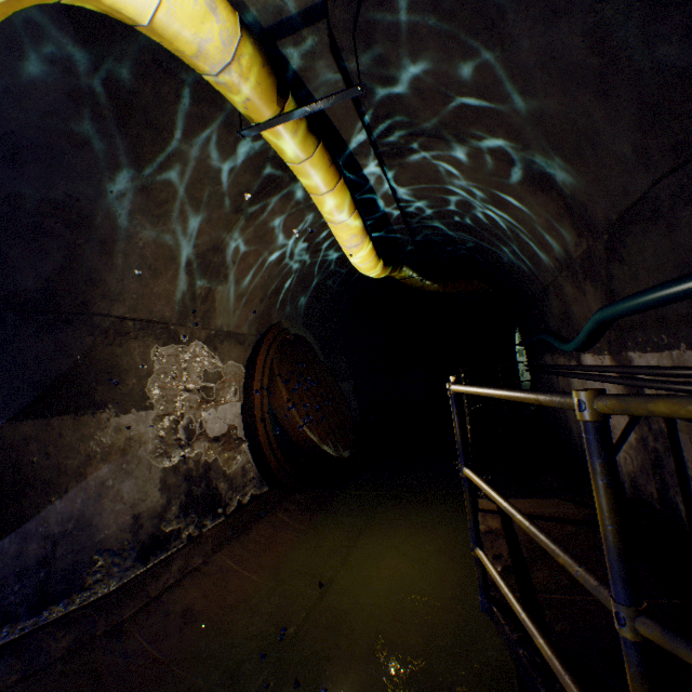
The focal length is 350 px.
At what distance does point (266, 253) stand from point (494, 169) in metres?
3.15

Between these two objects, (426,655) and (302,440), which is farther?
(302,440)

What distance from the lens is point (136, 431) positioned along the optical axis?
3.57m

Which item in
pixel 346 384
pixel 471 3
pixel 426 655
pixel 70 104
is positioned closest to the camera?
pixel 471 3

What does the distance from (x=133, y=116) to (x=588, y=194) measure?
361cm

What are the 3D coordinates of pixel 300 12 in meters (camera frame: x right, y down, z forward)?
(-0.30, -2.17, 2.26)

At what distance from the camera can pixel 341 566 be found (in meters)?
4.33

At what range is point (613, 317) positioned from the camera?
2.71 metres

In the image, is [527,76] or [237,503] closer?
[527,76]

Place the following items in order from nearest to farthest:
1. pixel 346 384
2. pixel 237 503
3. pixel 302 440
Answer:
pixel 237 503 < pixel 302 440 < pixel 346 384

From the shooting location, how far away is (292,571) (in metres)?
4.11

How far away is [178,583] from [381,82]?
513 cm

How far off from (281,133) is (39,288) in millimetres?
2402

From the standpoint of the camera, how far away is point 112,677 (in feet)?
8.69

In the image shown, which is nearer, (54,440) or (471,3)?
(471,3)

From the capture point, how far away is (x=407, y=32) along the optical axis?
2420 mm

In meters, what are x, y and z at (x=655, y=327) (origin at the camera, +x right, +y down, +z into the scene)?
(2.12, -0.13, 2.37)

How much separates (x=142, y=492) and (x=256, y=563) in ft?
5.38

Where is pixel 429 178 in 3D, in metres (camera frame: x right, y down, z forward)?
(1.05, -2.10, 4.36)

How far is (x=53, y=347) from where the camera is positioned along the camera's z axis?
9.86 feet

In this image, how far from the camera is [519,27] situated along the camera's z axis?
205 centimetres

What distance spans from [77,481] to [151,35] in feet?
11.1

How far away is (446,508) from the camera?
5.76 m
